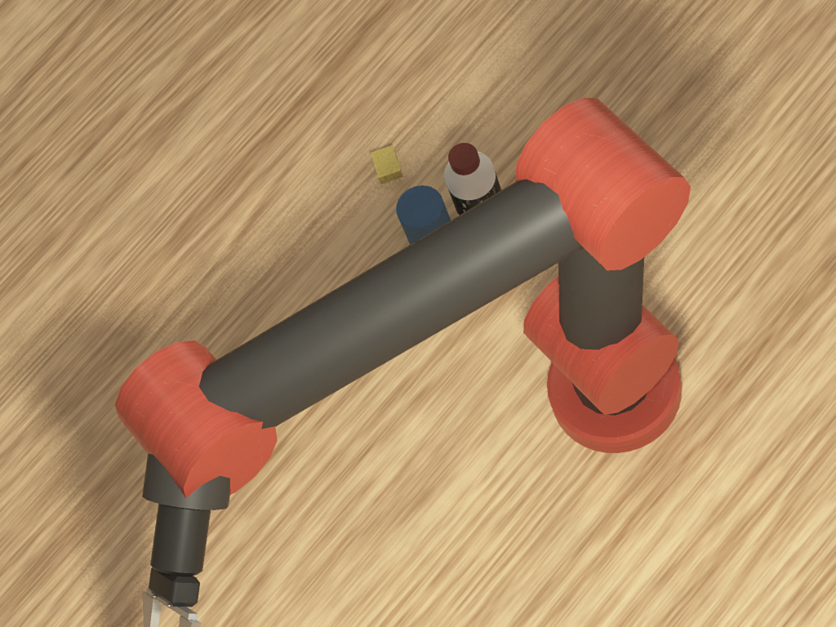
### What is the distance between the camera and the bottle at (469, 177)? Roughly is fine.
Roughly 200cm

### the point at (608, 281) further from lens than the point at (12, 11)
Nope

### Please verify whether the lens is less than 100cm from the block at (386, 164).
Nope

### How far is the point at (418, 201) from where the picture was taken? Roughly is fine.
Roughly 201cm

